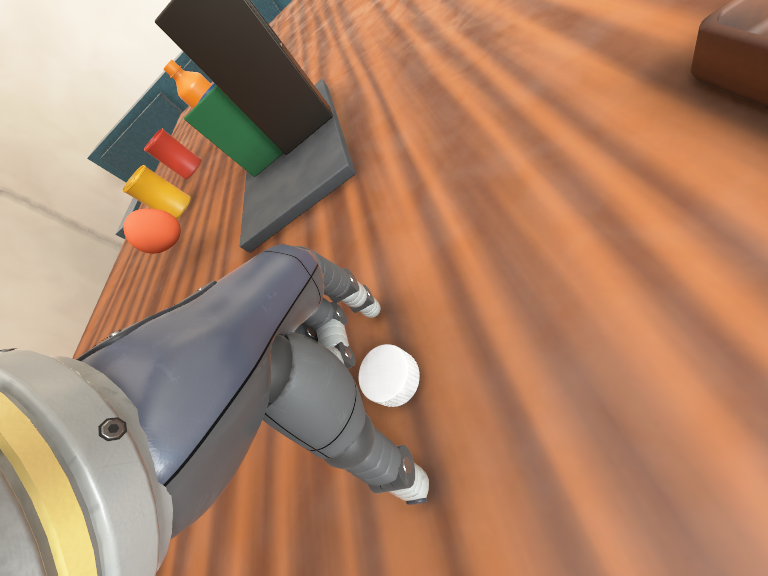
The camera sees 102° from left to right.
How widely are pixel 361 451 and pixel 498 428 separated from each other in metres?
0.074

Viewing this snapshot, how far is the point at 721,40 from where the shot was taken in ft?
0.498

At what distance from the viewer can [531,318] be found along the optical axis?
0.546ft

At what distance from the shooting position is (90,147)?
2.100m

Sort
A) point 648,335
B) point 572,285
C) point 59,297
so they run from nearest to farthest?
point 648,335
point 572,285
point 59,297

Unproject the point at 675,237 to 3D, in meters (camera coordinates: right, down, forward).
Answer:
(0.138, -0.024, 0.148)

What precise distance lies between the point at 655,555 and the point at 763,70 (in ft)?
0.691

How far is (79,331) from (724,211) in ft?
9.932

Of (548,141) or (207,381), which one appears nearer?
(207,381)

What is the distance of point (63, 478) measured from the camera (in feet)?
0.151

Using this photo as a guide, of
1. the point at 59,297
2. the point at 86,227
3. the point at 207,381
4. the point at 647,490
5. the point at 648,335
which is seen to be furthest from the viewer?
the point at 86,227

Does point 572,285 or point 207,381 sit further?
point 572,285

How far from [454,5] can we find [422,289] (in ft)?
1.288

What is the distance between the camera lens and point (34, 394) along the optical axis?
0.164 feet

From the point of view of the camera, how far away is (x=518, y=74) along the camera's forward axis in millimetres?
262

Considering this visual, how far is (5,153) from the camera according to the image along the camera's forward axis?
79.51 inches

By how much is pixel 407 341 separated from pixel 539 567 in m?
0.118

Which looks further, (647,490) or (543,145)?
(543,145)

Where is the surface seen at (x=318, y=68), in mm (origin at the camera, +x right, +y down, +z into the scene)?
(-116, -390, 555)

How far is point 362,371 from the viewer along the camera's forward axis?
189 millimetres

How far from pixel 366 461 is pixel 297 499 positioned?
10.7 cm

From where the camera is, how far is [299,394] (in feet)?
0.306

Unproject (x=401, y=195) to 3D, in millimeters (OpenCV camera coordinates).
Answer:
(15, -80, 271)
